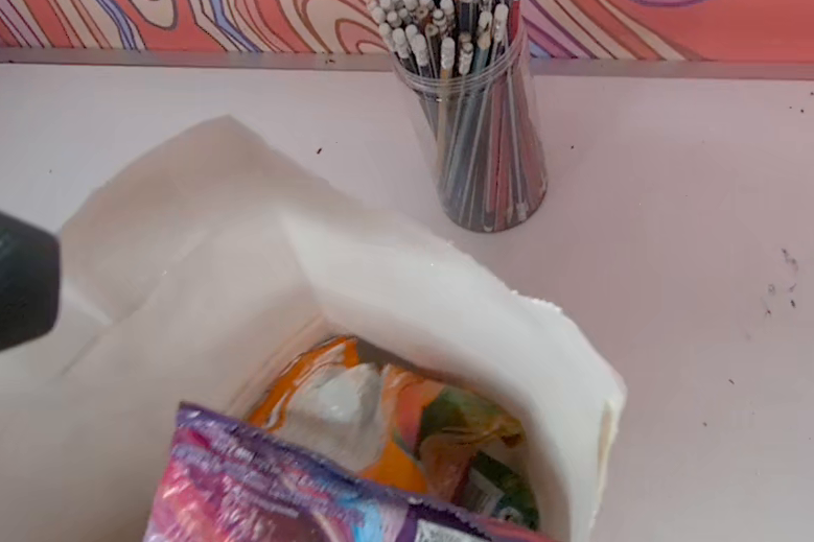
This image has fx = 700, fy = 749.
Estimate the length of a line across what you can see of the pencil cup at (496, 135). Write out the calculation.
Physical span ~ 7.5 cm
Opposite edges: (429, 155), (534, 125)
Span in pixels = sqrt((534 - 429)**2 + (155 - 125)**2) = 109 px
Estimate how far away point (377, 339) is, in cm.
29.3
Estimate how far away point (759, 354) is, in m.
0.436
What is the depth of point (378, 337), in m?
0.290
